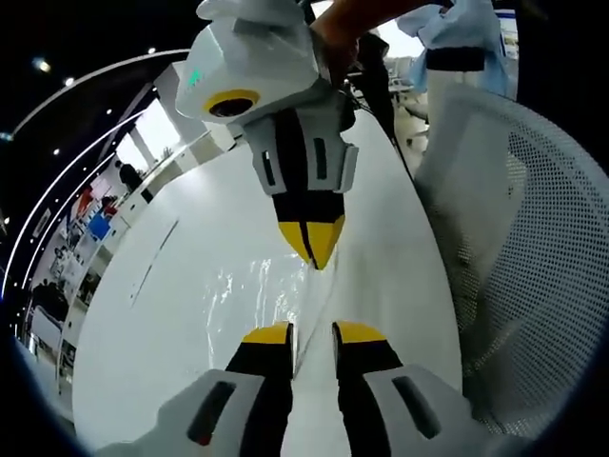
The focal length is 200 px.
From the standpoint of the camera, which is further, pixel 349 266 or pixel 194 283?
pixel 194 283

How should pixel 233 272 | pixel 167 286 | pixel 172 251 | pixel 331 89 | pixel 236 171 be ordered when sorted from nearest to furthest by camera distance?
pixel 331 89 < pixel 233 272 < pixel 167 286 < pixel 172 251 < pixel 236 171

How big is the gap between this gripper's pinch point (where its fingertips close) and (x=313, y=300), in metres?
0.083

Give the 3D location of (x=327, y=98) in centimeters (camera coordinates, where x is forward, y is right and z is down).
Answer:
(10.0, 1.1, -7.6)

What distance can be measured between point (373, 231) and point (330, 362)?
0.513 ft

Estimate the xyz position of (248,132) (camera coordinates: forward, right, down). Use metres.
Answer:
(0.138, -0.047, -0.074)

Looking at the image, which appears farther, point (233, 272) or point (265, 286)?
point (233, 272)

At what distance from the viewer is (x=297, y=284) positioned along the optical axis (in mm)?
224

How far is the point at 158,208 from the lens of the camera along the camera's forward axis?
0.718 metres

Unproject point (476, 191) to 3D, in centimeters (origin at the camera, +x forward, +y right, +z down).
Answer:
(16.0, 18.1, -4.0)

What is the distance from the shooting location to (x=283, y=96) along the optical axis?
0.083 metres

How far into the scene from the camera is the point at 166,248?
1.349 ft

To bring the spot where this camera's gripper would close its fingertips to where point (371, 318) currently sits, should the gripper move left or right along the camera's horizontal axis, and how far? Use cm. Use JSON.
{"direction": "right", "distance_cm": 6.0}

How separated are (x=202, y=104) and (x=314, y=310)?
0.195 metres

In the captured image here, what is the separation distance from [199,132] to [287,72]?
14.892 ft

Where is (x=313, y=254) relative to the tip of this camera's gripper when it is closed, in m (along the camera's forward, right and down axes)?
(0.046, 0.006, -0.028)

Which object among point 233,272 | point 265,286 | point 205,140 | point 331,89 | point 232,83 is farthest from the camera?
point 205,140

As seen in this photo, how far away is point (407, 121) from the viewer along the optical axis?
2.277 meters

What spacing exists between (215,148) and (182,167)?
110.0 cm

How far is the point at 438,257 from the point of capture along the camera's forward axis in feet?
0.593

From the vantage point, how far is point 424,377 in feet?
0.153

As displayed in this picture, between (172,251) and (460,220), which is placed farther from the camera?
(172,251)

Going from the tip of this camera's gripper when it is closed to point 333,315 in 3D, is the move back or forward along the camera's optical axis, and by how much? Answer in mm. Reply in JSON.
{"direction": "forward", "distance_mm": 59}

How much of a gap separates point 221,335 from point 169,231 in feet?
1.346

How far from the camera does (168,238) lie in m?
0.442

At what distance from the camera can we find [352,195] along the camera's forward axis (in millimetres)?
300

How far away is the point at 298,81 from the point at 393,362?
0.129m
